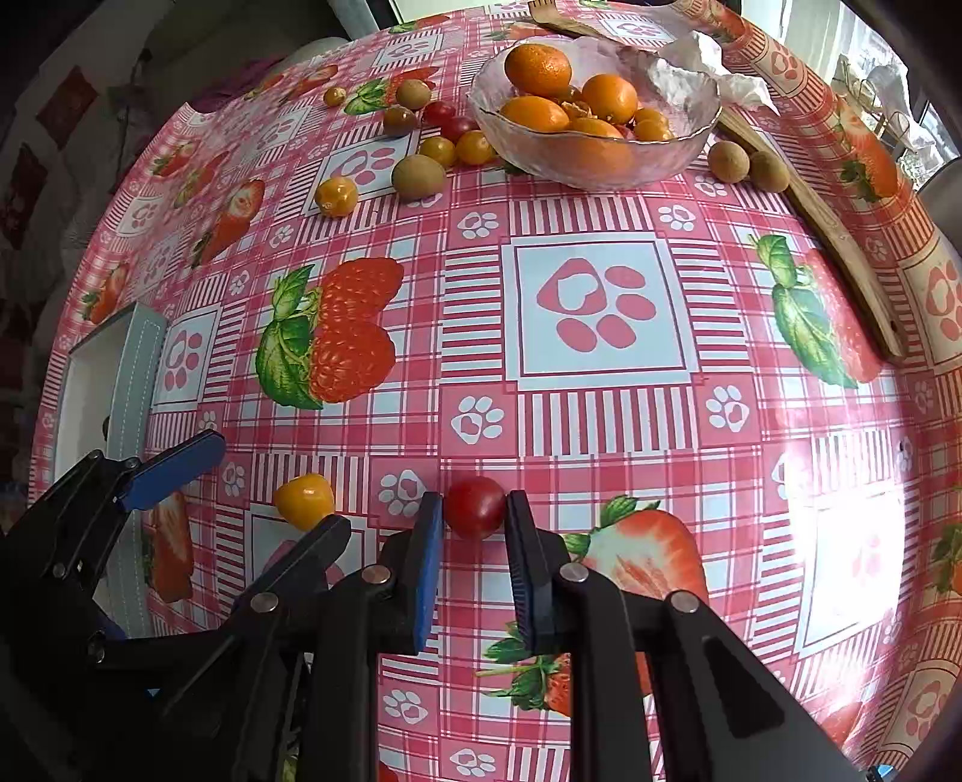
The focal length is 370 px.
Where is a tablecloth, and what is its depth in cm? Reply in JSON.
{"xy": [602, 421], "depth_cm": 12.7}
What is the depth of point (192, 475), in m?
0.130
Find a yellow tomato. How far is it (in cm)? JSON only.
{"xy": [337, 196], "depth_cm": 16.6}
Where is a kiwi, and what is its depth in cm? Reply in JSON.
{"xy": [418, 176], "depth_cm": 15.4}
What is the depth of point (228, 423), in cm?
16.8
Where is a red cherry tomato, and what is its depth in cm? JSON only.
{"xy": [474, 507], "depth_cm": 11.4}
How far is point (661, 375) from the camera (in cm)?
12.6
